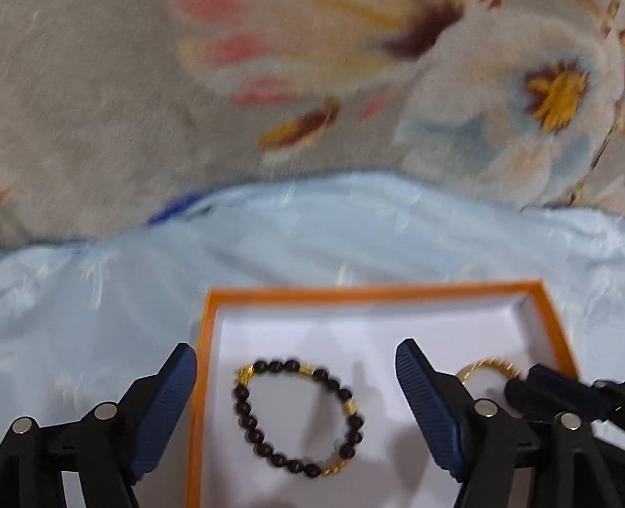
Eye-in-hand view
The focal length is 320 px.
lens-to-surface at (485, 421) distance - 3 inches
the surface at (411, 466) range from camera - 5 inches
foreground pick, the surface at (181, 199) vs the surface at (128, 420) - The surface at (128, 420)
